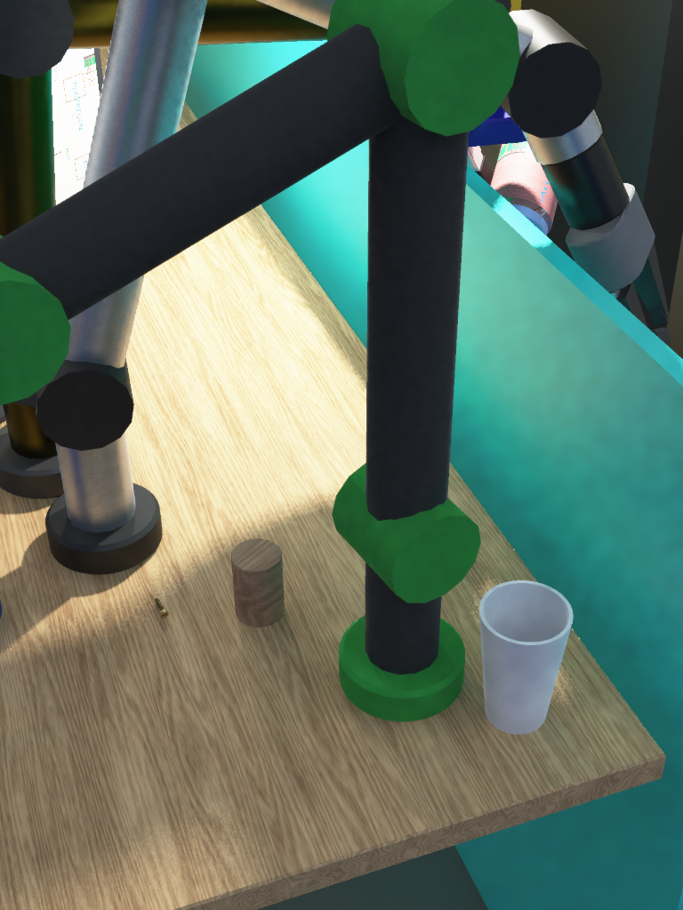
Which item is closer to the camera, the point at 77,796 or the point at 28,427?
the point at 77,796

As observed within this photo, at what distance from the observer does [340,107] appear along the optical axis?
0.707 metres

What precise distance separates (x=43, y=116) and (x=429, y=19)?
1.595 ft

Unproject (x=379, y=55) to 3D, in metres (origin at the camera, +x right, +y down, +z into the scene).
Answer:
(0.021, -0.224, 0.704)

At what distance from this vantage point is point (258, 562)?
3.492 feet

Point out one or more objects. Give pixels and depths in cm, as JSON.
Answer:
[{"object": "cylinder", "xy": [258, 582], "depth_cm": 106.2}]

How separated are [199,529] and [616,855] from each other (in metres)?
0.506

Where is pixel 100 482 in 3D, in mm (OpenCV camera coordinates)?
(-213, 24, 1112)

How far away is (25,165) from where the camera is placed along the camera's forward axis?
106.7cm

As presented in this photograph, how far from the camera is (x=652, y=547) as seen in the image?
1010 millimetres

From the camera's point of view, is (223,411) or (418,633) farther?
(223,411)

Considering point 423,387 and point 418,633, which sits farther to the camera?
point 418,633

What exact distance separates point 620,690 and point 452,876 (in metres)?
0.645

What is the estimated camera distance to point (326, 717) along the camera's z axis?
101.1 cm

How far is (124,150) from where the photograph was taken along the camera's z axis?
3.094ft

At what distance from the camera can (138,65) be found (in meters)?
0.909

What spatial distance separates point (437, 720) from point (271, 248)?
2.747 feet

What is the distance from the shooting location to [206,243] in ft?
5.517
